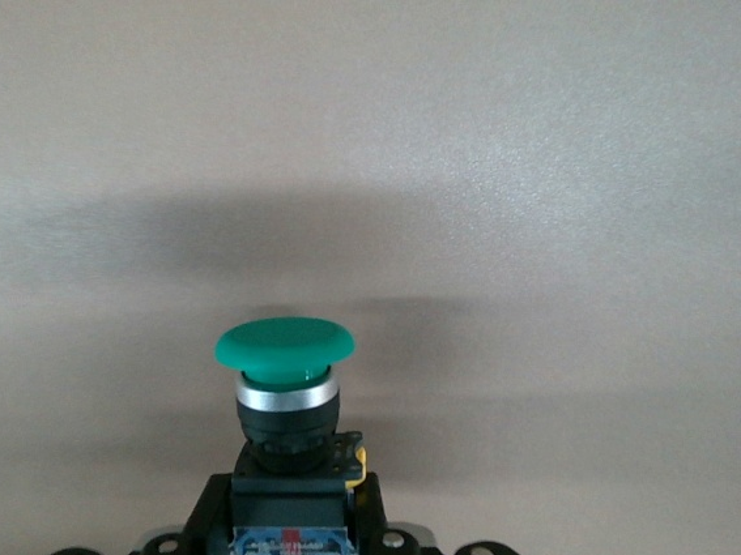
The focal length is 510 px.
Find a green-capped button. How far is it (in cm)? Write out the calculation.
Pixel: (286, 353)
Opposite edges: (216, 353), (350, 353)
Size in pixels = 350 - 216 = 134 px
True size: about 3.8 cm
Depth = focal length * true size / size in pixels = 510 * 3.8 / 134 = 14.5 cm
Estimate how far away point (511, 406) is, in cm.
18.9
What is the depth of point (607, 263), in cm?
17.3
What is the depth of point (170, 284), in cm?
19.6
